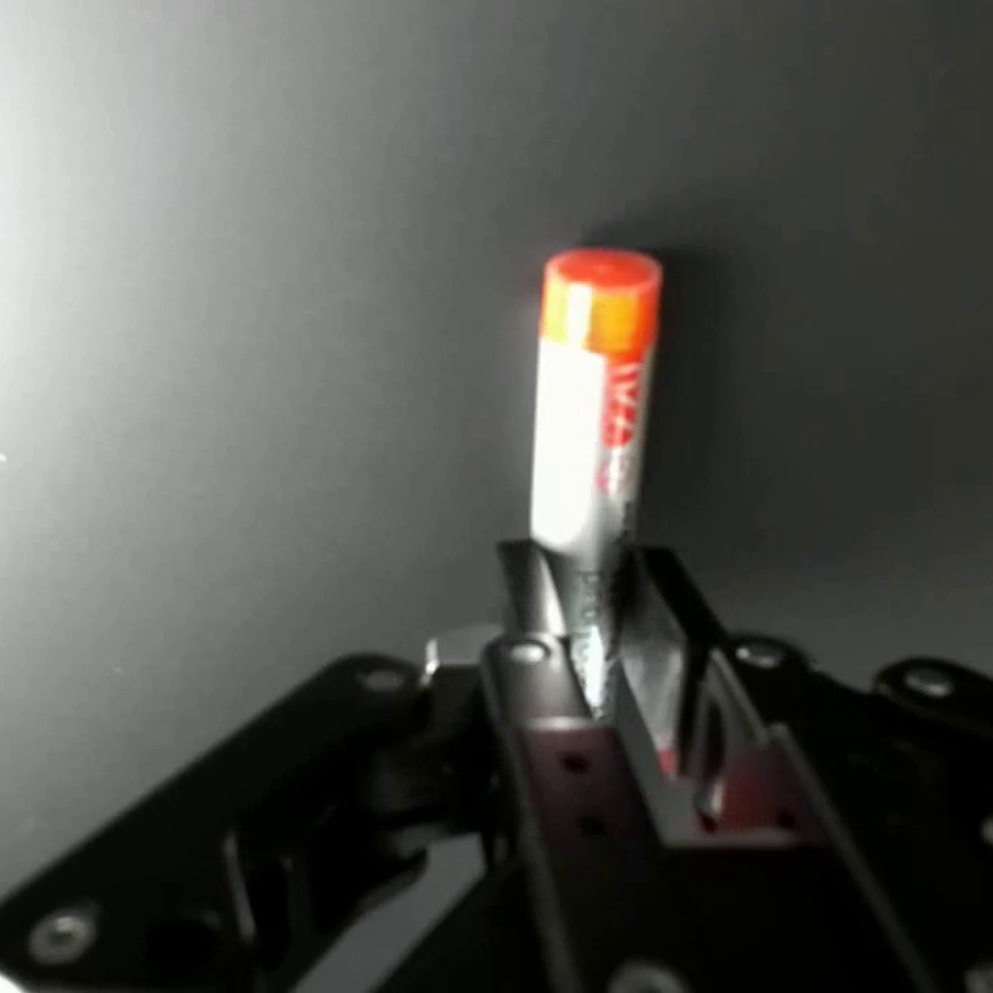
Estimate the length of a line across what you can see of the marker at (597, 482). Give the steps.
Physical size ≈ 1.7 cm
Edge pixels: (532, 476), (638, 486)
Size in pixels = sqrt((638 - 532)^2 + (486 - 476)^2) = 106 px
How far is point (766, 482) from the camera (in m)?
0.184
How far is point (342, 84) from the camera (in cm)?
14.6
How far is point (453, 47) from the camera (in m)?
0.143
